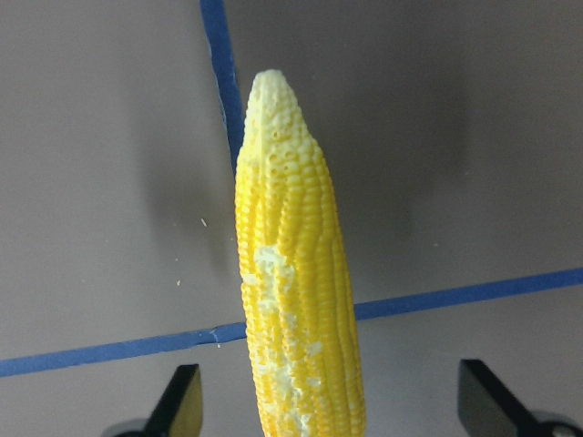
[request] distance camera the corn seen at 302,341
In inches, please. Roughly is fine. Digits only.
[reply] 7
